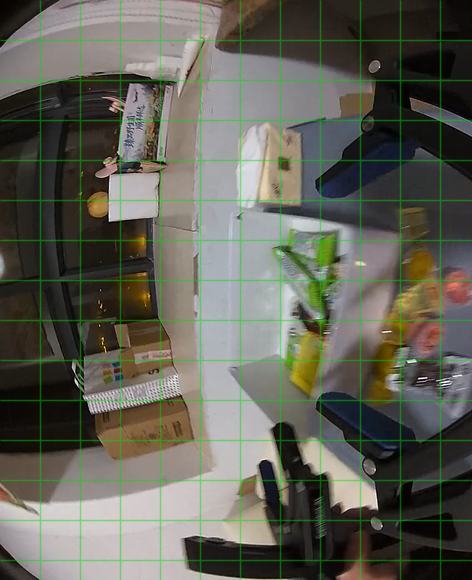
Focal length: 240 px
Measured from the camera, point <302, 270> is 31 cm away.
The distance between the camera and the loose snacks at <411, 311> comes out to 20 cm.
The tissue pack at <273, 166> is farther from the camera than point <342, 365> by 9 cm.
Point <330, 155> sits 29 cm from the camera.
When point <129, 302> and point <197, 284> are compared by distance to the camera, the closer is point <197, 284>.
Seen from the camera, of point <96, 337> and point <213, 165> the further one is point <96, 337>.
